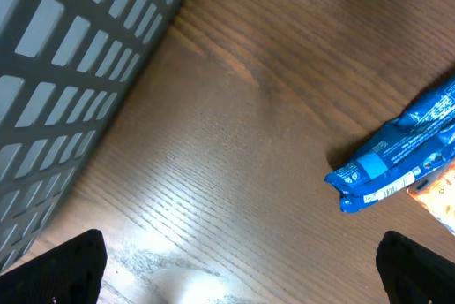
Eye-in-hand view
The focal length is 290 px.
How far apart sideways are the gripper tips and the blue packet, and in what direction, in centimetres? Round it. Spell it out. right by sixteen centimetres
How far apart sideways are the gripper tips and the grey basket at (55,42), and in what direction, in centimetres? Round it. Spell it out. left by eight centimetres
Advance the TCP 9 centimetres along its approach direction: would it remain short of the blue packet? yes
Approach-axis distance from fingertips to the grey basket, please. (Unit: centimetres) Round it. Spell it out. seven centimetres
